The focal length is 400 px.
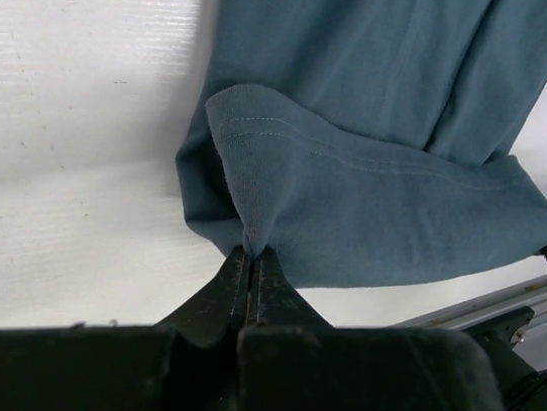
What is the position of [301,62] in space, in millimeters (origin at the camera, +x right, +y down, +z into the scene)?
(13, -67, 186)

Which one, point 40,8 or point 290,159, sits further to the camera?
point 290,159

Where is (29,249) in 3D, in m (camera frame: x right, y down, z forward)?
(-0.110, 0.020, 0.175)

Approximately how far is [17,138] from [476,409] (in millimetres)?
173

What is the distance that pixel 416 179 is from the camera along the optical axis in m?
0.23

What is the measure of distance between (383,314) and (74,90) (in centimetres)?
29.3

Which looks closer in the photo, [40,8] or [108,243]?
[40,8]

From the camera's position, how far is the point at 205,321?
0.08 meters

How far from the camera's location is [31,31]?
137mm

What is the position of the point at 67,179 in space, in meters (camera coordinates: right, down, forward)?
(-0.088, -0.011, 0.168)

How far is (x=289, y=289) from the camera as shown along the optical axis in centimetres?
9.9

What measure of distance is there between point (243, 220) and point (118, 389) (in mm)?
117

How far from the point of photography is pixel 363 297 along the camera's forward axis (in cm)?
31.5

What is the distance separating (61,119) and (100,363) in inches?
5.88

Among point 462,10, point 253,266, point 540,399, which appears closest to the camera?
point 253,266

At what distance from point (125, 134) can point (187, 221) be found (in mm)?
48

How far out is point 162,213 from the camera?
196 mm

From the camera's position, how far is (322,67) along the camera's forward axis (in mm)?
187

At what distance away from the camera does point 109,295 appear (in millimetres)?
207

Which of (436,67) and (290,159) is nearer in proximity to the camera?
(290,159)

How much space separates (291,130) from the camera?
0.589ft

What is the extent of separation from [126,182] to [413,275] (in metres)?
0.16

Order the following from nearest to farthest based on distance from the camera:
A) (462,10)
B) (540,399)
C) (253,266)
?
(253,266) < (462,10) < (540,399)
